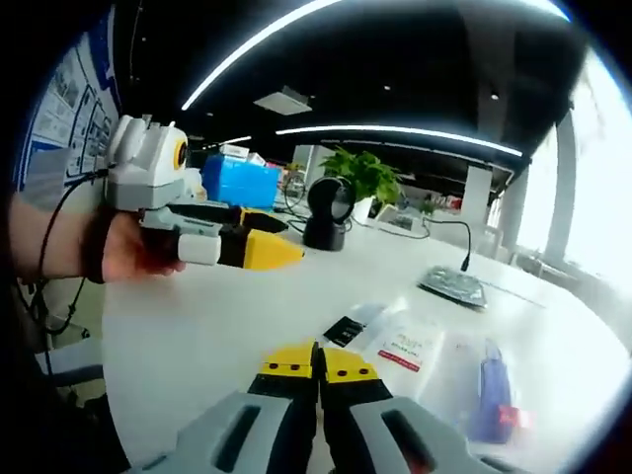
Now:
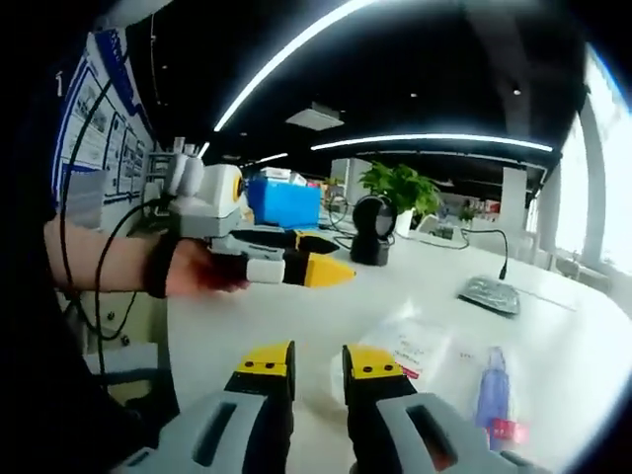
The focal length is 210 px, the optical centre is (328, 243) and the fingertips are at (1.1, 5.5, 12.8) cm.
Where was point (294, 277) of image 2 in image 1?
[232, 258]
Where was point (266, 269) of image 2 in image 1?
[199, 246]
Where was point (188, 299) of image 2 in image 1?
[125, 285]
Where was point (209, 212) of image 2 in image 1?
[144, 180]
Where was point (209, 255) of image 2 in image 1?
[141, 230]
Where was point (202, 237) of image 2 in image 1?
[137, 209]
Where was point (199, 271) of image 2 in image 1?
[135, 250]
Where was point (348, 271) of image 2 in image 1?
[295, 251]
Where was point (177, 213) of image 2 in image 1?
[114, 182]
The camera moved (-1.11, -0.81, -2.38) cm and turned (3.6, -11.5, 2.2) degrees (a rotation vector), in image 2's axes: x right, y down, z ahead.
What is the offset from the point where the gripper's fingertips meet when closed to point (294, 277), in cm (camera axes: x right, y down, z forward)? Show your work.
In image 1: (232, 258)
Lens distortion: too large to triangulate
Depth by eye ~ 18.3 cm
Right of the camera = (x - centre x) * depth / focal length = (294 - 328) * 18.3 / 210 = -3.0 cm
Down from the camera = (y - centre y) * depth / focal length = (277 - 243) * 18.3 / 210 = 3.0 cm
From the fingertips = (right, down, depth) - fingertips = (-3.0, 3.0, 18.3) - (1.1, 5.5, 12.8) = (-4.1, -2.5, 5.5) cm
Between the fingers? no
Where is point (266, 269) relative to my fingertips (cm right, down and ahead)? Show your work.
In image 1: (199, 246)
Lens distortion: too large to triangulate
Depth by eye ~ 17.0 cm
Right of the camera ~ -5.3 cm
Down from the camera ~ 2.1 cm
From the fingertips = (right, down, depth) - fingertips = (-5.3, 2.1, 17.0) - (1.1, 5.5, 12.8) = (-6.4, -3.4, 4.2) cm
Between the fingers? no
